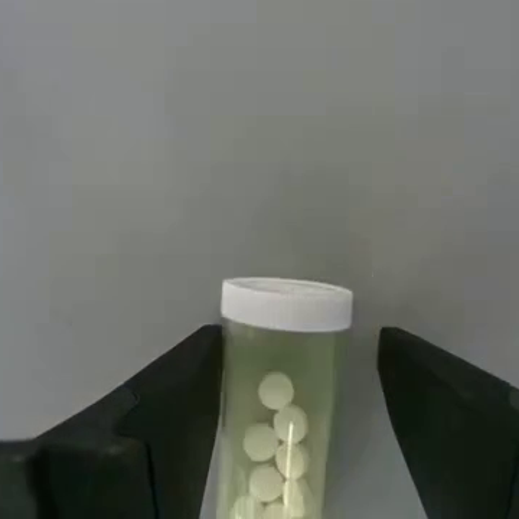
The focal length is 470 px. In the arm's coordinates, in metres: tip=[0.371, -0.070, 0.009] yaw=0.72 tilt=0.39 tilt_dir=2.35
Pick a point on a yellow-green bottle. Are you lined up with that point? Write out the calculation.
Yellow-green bottle: at (281, 389)
Going straight down, the gripper lands at: (303, 346)
Gap right in the picture ≈ -0.005 m
Gap up in the picture ≈ -0.009 m
Picture right, in the arm's axes = (cos(yaw), sin(yaw)) = (cos(0.72), sin(0.72)) = (0.752, 0.659)
Picture up, in the arm's axes = (-sin(yaw), cos(yaw)) = (-0.659, 0.752)
Move = gap right × picture right + gap up × picture up = -0.005 × (0.752, 0.659) + (-0.009) × (-0.659, 0.752) = (0.002, -0.010) m
Goal = tip + move = (0.371, -0.070) + (0.002, -0.010) = (0.373, -0.080) m
Length of the move = √(0.002² + (-0.010)²) = 0.010 m
Lined up (within 0.02 m)? 0.010 < 0.02, so yes
